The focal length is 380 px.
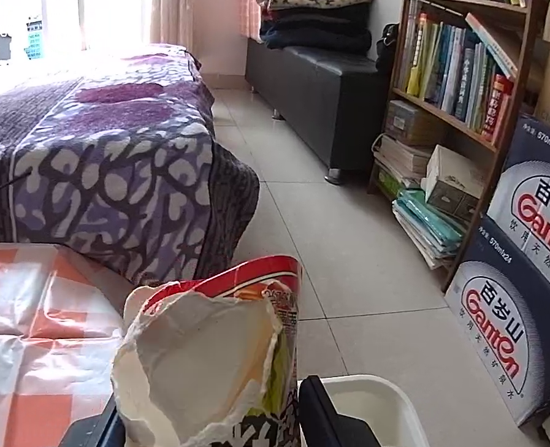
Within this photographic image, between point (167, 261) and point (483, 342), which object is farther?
point (483, 342)

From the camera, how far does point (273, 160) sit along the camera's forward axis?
136.7cm

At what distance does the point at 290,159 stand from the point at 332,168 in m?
0.241

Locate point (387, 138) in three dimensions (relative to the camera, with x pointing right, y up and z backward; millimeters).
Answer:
(340, 262, -1092)

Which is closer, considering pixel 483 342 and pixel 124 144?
pixel 124 144

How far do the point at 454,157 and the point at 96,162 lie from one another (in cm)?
80.6

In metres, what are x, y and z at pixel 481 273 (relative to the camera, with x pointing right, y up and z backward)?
(0.436, -0.084, -0.707)

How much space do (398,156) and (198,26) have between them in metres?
1.718

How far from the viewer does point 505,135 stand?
64.2cm

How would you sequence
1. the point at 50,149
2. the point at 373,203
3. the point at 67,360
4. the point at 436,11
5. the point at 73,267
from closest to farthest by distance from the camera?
the point at 67,360
the point at 73,267
the point at 50,149
the point at 436,11
the point at 373,203

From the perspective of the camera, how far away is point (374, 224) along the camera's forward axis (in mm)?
1073

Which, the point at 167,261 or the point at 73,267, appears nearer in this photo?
the point at 73,267

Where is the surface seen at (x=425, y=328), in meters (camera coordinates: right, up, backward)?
(0.329, -0.209, -0.744)

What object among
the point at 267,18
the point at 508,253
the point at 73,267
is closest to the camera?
the point at 73,267

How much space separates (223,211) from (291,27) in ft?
4.440

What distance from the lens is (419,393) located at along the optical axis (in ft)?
1.965

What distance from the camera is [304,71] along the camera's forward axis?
1315 millimetres

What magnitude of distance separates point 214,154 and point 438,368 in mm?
564

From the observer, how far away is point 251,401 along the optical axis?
0.087 meters

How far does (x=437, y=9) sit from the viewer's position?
844 mm

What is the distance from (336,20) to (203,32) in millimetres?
982

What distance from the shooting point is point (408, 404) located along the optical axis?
0.930 feet

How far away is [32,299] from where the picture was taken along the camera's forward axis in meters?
0.332
